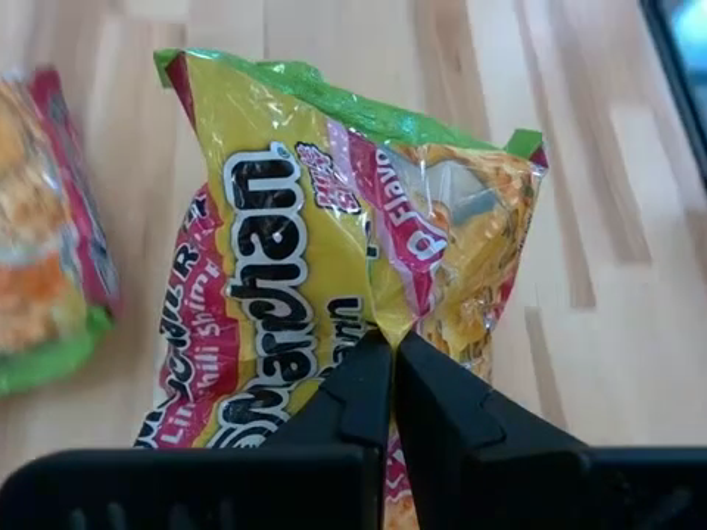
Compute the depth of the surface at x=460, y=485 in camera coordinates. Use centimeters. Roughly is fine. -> 6 cm
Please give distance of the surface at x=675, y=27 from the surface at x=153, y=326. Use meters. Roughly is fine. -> 0.41 m
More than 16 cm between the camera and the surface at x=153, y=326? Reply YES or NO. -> YES
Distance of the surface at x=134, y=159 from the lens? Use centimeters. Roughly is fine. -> 24 cm
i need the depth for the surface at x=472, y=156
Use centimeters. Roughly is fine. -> 13 cm
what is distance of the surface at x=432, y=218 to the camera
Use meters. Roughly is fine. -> 0.11 m
